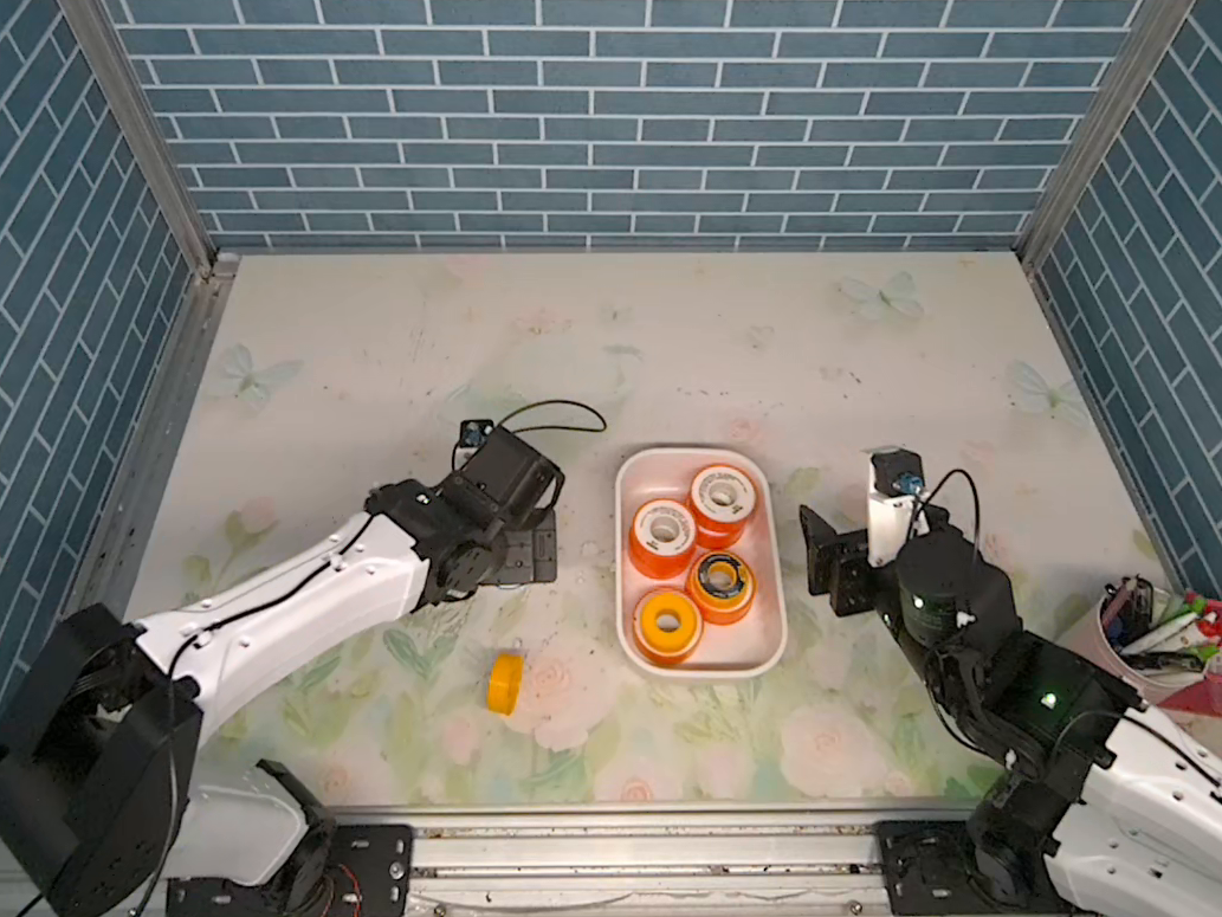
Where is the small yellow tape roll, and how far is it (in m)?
(504, 688), 0.810 m
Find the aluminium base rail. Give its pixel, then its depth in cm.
(905, 864), 75.2 cm
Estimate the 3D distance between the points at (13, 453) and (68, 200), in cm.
27.9
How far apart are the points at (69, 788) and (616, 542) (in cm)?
53.8
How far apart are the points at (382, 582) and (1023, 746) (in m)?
0.42
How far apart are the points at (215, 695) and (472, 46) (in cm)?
78.1
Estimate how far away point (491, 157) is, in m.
1.15
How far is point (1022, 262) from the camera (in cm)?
125.5
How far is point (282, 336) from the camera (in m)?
1.15
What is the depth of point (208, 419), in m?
1.07
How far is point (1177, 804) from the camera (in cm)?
51.0
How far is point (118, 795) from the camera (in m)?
0.41
